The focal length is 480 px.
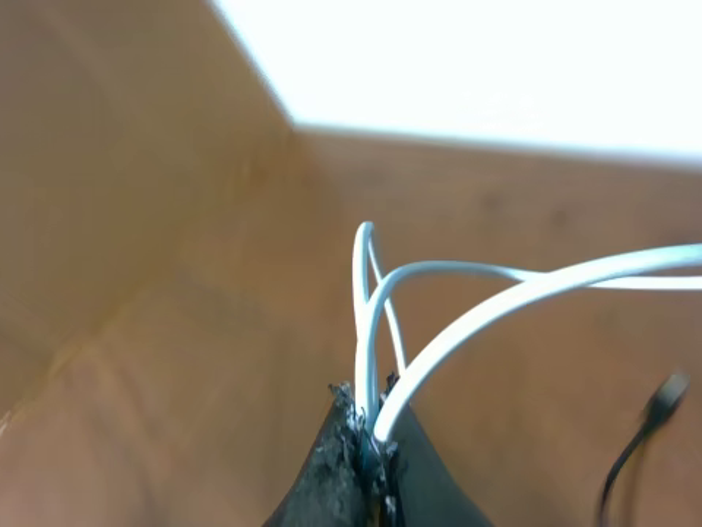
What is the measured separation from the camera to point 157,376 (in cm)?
64.4

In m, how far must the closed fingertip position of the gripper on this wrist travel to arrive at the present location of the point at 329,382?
0.413

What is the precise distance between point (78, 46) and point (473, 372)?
0.707 m

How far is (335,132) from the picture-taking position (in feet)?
2.721

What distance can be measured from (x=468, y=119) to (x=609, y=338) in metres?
0.350

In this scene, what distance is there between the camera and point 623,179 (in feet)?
1.564

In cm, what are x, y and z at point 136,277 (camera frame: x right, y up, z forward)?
(-37.6, -2.4, 83.9)

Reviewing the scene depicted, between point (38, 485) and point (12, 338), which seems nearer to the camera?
point (38, 485)

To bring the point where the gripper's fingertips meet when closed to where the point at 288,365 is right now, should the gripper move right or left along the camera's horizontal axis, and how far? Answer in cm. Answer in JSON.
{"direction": "left", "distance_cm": 7.2}

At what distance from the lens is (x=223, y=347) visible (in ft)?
2.024

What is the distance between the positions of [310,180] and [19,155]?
1.386 feet

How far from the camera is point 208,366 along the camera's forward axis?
60.7 centimetres

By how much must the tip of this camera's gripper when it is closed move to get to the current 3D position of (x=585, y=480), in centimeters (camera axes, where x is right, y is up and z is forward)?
(16.6, -12.0, 23.8)

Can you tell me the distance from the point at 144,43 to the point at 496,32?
1.798 feet

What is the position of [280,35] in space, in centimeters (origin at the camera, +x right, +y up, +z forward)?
(-11.4, 36.8, 76.5)

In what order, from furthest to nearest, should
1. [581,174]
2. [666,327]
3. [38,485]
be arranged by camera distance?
1. [38,485]
2. [581,174]
3. [666,327]

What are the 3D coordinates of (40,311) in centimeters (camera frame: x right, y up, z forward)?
(-49.6, -7.6, 76.1)

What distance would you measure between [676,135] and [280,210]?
0.530m

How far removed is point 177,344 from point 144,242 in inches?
9.93

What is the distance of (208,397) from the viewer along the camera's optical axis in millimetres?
573

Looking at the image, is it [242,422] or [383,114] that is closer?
[242,422]

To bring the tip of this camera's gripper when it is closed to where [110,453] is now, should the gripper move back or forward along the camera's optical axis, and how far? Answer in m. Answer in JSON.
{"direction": "back", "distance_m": 0.021}

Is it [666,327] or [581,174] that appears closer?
[666,327]

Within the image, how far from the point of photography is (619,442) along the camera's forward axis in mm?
75

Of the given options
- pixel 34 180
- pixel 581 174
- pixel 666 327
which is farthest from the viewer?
pixel 34 180

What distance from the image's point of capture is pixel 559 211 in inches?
19.36

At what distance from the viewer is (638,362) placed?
365 millimetres
